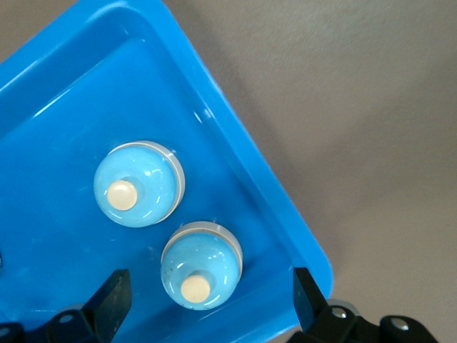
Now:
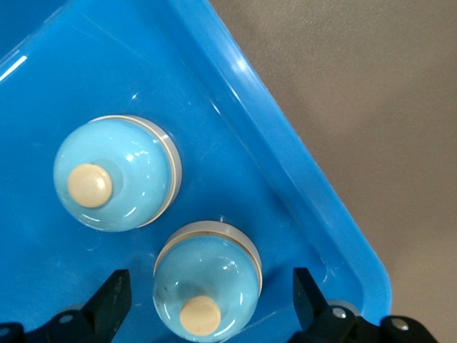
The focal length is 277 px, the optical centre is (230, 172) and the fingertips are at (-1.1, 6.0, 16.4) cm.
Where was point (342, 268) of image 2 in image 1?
[300, 261]
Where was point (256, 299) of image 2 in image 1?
[237, 280]
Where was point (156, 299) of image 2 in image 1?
[163, 277]
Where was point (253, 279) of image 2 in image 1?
[235, 265]
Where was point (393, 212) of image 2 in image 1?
[342, 220]
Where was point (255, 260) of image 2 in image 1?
[237, 251]
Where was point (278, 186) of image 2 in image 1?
[255, 197]
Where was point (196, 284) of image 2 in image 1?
[193, 267]
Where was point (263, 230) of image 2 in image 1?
[244, 229]
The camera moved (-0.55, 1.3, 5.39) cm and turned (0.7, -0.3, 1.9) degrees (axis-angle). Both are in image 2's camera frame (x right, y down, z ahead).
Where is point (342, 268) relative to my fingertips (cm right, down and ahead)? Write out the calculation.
Same point in image 1: (300, 261)
Lens distortion: small
Corrected for the turn = (300, 261) rotated by (-0.7, 0.3, -1.9) degrees = (305, 262)
Disparity in x = 305 - 342 = -37 px
Pixels from centre = 305 - 230 = 75 px
Depth = (focal length * move right - pixels from centre * move ahead) / disparity = (277 * (-0.55) - 75 * 5.39) / (-37) = (-152.35 - 404.25) / (-37) = -556.6 / (-37) = 15.0 cm
Right of the camera = (x - centre x) * depth / focal length = (342 - 230) * 15.0 / 277 = 6.1 cm
Down from the camera = (y - centre y) * depth / focal length = (268 - 172) * 15.0 / 277 = 5.2 cm
From the fingertips = (right, down, depth) - fingertips = (6.1, 5.2, 15.0) - (-1.1, 6.0, 16.4) = (7.2, -0.8, -1.4) cm
Between the fingers? no
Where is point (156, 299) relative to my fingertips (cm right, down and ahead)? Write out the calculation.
Same point in image 1: (163, 277)
Lens distortion: small
Corrected for the turn = (163, 277) rotated by (-0.7, 0.3, -1.9) degrees = (168, 283)
Disparity in y = 283 - 299 = -16 px
Pixels from centre = 283 - 172 = 111 px
Depth = (focal length * move down - pixels from centre * move ahead) / disparity = (277 * 1.3 - 111 * 5.39) / (-16) = (360.1 - 598.29) / (-16) = -238.19 / (-16) = 14.9 cm
Right of the camera = (x - centre x) * depth / focal length = (156 - 230) * 14.9 / 277 = -4.0 cm
Down from the camera = (y - centre y) * depth / focal length = (299 - 172) * 14.9 / 277 = 6.8 cm
From the fingertips = (right, down, depth) - fingertips = (-4.0, 6.8, 14.9) - (-1.1, 6.0, 16.4) = (-2.9, 0.8, -1.5) cm
Between the fingers? maybe
